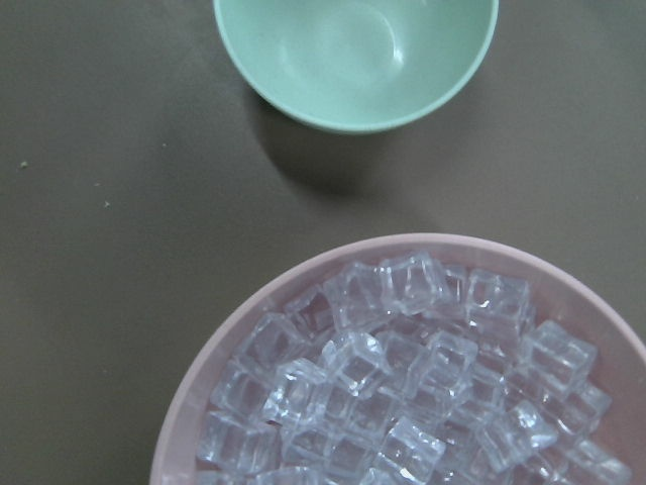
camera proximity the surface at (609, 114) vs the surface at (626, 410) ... The surface at (626, 410).
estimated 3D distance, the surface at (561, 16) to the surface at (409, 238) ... 20.4 cm.
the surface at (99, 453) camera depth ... 26.0 cm.
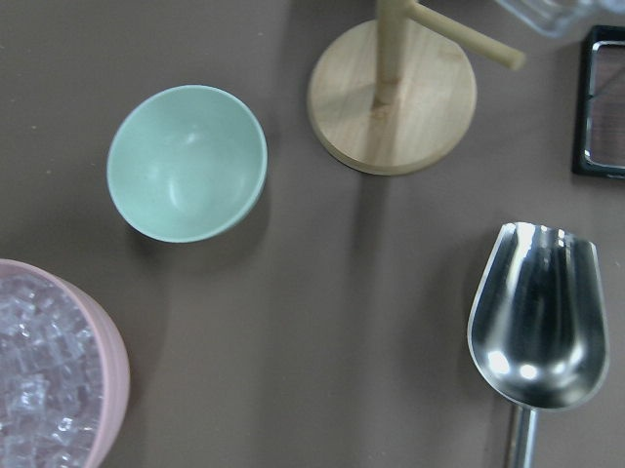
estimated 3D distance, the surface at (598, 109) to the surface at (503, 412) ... 26.6 cm.
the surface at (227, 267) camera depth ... 40.7 cm.
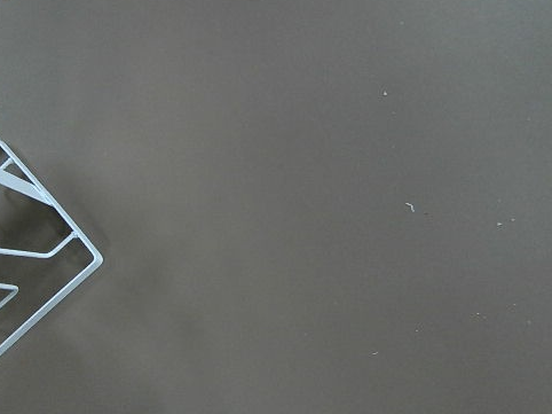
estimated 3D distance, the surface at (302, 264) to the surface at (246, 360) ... 7.7 cm.
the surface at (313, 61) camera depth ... 40.8 cm.
